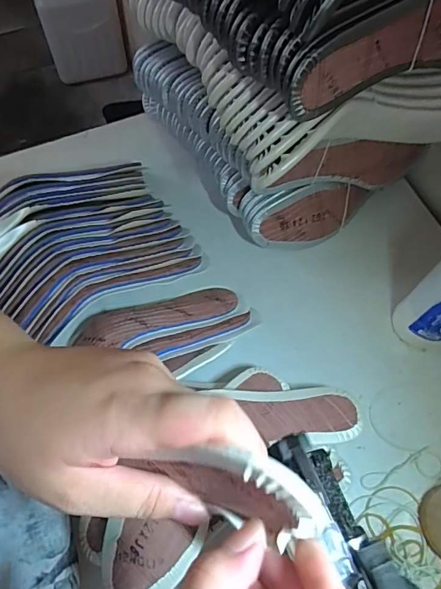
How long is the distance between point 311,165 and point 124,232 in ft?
0.66

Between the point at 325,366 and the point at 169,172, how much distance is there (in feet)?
0.99

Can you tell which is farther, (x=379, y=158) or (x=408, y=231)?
(x=408, y=231)

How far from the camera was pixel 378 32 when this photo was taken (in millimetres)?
296

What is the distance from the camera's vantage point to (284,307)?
0.48 metres

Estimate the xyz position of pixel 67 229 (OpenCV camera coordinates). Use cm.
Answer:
(-15.9, -6.6, 45.3)

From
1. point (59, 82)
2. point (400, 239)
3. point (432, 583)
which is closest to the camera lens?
point (432, 583)

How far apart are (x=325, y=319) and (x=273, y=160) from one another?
19.8cm

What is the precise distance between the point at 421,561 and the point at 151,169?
1.631ft

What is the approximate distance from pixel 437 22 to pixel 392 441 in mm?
343

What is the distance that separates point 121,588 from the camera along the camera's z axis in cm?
32.3

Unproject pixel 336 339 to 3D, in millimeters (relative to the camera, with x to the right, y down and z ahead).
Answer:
(121, 48, 467)

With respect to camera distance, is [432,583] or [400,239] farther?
[400,239]

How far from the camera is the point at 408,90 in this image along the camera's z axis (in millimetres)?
379

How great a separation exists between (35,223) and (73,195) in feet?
0.17

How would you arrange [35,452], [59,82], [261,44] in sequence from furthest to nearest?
[59,82]
[261,44]
[35,452]

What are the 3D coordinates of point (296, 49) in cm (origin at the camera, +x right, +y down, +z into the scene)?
(4.8, -15.6, 29.3)

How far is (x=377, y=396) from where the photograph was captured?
445 mm

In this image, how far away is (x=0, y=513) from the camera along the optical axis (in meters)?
0.29

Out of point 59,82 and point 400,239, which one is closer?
point 400,239

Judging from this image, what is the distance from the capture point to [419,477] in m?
0.41

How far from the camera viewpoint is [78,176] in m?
0.49

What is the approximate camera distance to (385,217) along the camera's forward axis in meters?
0.52
